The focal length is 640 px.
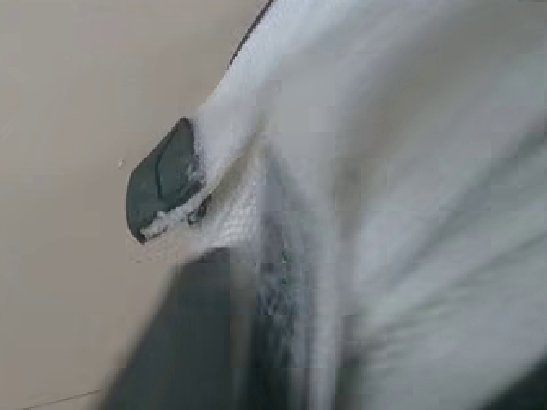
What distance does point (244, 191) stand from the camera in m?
0.08

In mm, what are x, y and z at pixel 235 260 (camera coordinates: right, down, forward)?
(-4, 6, 74)

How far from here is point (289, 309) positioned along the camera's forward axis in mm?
72

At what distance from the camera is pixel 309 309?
0.07m

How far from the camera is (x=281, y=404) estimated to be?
6.8 cm

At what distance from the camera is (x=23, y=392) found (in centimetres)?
15.9

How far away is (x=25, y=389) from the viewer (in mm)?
159

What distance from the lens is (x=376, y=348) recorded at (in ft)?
0.24

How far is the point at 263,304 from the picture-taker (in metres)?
0.07

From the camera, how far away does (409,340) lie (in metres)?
0.07
